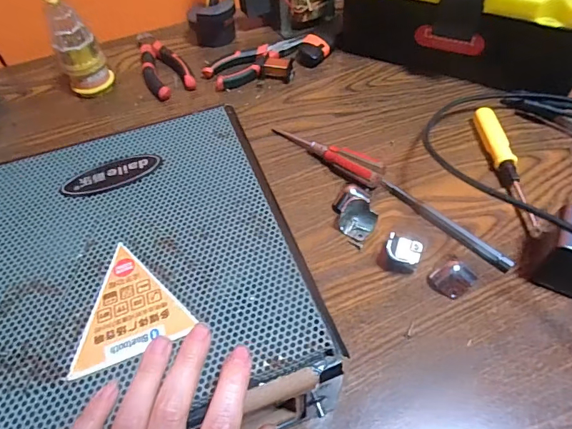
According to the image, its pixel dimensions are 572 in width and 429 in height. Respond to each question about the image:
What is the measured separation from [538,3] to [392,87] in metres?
0.159

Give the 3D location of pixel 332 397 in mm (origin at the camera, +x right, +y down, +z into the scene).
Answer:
(33, 130, 292)

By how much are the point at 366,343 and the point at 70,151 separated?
0.268 meters

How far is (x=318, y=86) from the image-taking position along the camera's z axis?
505 mm

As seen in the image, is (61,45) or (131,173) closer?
(131,173)

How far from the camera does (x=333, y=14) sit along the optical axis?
23.23 inches

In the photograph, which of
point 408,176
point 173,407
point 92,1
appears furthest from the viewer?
point 92,1

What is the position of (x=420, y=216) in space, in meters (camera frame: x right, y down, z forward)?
(0.124, 0.002, 0.382)

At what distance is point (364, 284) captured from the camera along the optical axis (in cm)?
34.5

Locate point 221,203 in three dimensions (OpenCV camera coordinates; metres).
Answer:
(-0.043, -0.008, 0.275)

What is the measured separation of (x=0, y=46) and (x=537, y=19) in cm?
61.1

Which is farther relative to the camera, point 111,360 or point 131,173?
point 131,173

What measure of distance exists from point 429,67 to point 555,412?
38.4cm

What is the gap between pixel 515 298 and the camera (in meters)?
0.330

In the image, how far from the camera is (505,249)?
35.9 cm

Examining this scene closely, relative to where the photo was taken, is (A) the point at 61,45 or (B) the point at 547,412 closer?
(B) the point at 547,412

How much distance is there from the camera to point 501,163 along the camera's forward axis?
399mm

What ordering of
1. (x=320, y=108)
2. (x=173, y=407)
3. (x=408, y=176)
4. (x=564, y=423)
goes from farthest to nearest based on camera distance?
(x=320, y=108) > (x=408, y=176) > (x=564, y=423) > (x=173, y=407)

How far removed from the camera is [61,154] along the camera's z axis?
30.8cm

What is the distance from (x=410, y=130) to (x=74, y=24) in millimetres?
377

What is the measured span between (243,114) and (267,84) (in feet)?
0.211

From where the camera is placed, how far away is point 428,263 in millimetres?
354

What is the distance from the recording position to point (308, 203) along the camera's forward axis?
0.400m
